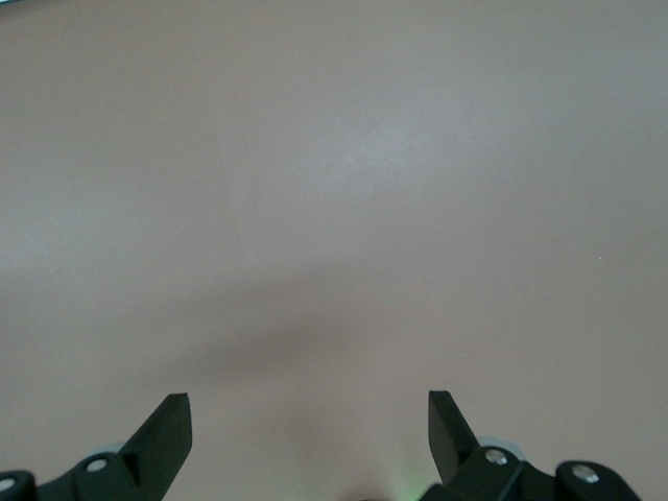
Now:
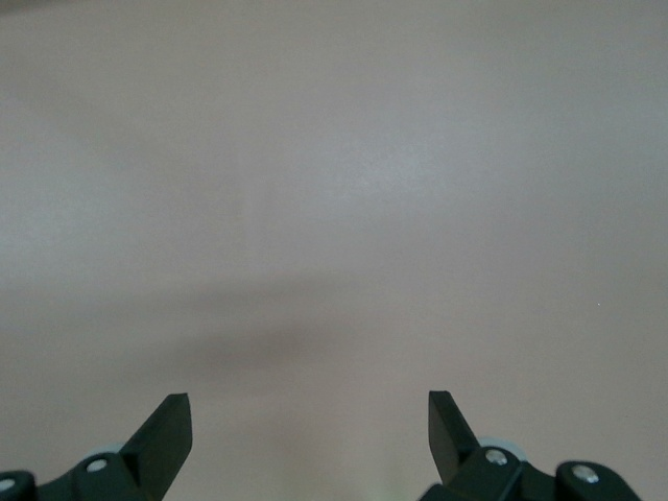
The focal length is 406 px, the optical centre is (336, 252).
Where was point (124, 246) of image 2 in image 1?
[120, 249]
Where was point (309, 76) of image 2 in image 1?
[283, 58]
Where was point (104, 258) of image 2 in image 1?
[102, 263]
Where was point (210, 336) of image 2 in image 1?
[214, 329]
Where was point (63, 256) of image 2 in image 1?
[61, 265]
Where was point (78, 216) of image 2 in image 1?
[71, 224]
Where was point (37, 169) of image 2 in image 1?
[25, 182]
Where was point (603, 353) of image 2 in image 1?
[609, 307]
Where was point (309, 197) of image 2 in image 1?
[297, 181]
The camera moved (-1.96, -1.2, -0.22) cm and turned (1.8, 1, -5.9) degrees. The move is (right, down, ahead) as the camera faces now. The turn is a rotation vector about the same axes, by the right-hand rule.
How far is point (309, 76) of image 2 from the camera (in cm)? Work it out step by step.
Match in image 1: (283, 58)
Lens distortion: small
With the camera's turn undone = (283, 58) rotated by (-1.8, -1, 5.9) degrees = (296, 68)
Disparity in x = 296 − 309 = -13 px
Pixels from centre = 296 − 336 = -40 px
Depth = (focal length × move right − pixels from centre × move ahead) ÷ disparity = (406 × (-1.96) − (-40) × (-0.22)) ÷ (-13) = (-795.76 − 8.8) ÷ (-13) = -804.56 ÷ (-13) = 61.9 cm
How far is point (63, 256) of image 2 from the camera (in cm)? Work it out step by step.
Match in image 1: (61, 265)
Lens distortion: small
With the camera's turn undone = (61, 265) rotated by (-1.8, -1, 5.9) degrees = (50, 249)
Disparity in x = 50 − 63 = -13 px
Pixels from centre = 50 − 336 = -286 px
Depth = (focal length × move right − pixels from centre × move ahead) ÷ disparity = (406 × (-1.96) − (-286) × (-0.22)) ÷ (-13) = (-795.76 − 62.92) ÷ (-13) = -858.68 ÷ (-13) = 66.1 cm
